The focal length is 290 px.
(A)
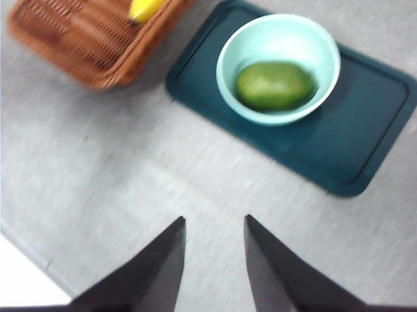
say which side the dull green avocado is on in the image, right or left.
right
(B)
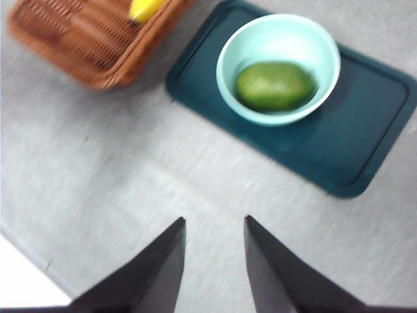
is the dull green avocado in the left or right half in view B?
right
